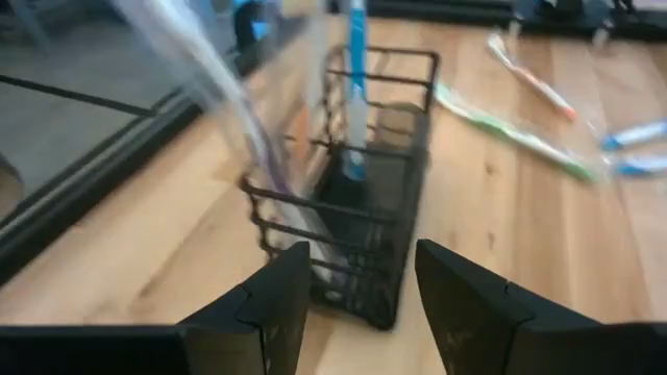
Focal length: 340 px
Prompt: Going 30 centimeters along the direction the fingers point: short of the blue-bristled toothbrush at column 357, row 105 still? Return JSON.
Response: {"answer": false}

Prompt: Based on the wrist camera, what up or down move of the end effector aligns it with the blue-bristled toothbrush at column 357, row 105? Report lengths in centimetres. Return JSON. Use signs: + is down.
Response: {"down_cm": -3.0}

